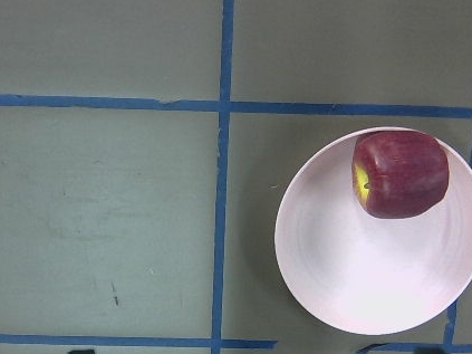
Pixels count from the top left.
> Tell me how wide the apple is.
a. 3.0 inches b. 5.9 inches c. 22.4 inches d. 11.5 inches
a. 3.0 inches
